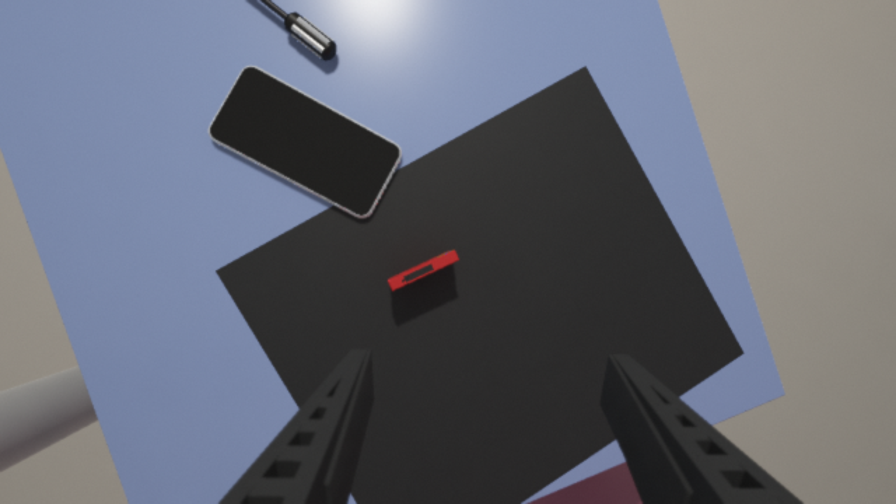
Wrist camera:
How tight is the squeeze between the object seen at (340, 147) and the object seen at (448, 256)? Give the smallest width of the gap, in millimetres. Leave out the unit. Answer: 58
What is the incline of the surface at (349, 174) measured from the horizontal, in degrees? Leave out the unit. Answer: 0
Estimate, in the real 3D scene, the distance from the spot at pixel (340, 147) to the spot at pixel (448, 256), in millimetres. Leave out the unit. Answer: 138
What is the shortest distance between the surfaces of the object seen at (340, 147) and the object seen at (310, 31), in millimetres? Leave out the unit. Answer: 33
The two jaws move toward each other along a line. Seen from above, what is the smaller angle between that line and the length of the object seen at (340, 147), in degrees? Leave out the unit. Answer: 27
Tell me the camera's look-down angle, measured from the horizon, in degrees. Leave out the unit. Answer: 84
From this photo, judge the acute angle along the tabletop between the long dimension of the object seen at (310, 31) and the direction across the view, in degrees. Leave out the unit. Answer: 37
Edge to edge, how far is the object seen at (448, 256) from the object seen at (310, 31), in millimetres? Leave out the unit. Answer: 198
